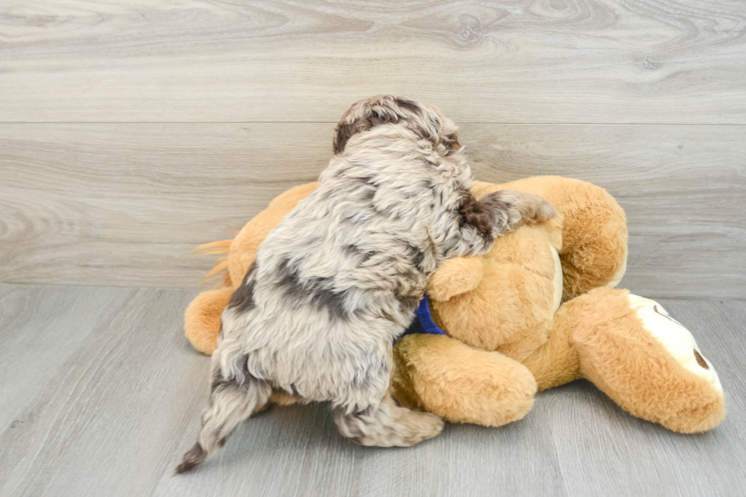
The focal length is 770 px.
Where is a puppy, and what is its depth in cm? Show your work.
Location: (352, 278)
Edge pixels: (185, 469), (453, 125)
Span in the image = sqrt((453 - 185)^2 + (469 - 125)^2) = 436 px
True span ≈ 39.7 cm
Depth = focal length * true span / span in the image = 770 * 39.7 / 436 = 70.1 cm
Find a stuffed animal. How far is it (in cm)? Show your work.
Location: (520, 321)
Edge pixels: (212, 272), (710, 363)
Span in the image = sqrt((710 - 212)^2 + (363 - 272)^2) = 506 px
True span ≈ 48.8 cm
Depth = focal length * true span / span in the image = 770 * 48.8 / 506 = 74.3 cm
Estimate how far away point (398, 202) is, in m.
0.706
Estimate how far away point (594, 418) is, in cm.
75.5
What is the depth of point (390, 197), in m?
0.705
